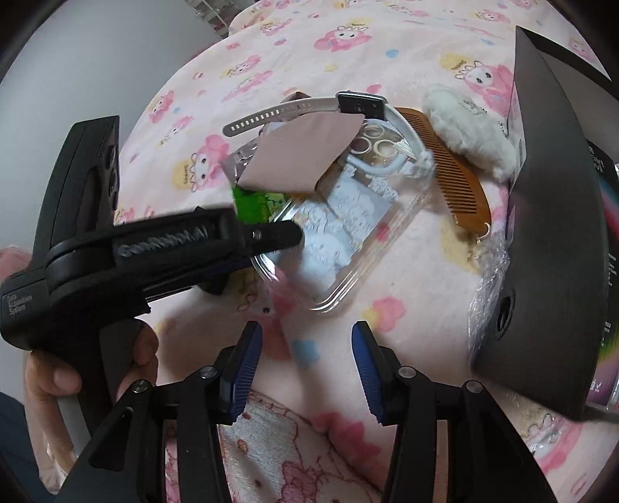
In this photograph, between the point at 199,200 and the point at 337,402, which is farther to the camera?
the point at 199,200

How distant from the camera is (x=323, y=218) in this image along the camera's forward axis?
0.159 metres

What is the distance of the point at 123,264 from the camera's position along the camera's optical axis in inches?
2.53

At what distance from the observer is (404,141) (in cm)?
14.8

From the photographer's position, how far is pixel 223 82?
337 millimetres

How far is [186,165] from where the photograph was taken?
27.6 centimetres

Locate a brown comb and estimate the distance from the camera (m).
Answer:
[448, 170], 0.133 m

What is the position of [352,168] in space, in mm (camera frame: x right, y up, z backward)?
(33, 70, -159)

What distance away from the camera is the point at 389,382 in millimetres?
75

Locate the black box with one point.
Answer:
(553,216)

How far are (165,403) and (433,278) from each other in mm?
150

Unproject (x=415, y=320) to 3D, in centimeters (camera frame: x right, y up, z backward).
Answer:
(6.3, -3.2, -12.6)

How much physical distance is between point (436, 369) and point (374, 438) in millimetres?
55

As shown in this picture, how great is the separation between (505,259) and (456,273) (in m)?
0.035

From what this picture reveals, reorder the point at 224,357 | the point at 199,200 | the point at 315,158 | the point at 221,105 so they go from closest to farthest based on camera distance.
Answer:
1. the point at 224,357
2. the point at 315,158
3. the point at 199,200
4. the point at 221,105

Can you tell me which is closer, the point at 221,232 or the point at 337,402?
the point at 221,232

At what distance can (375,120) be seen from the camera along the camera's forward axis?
15.8 centimetres

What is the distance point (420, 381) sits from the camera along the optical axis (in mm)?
71
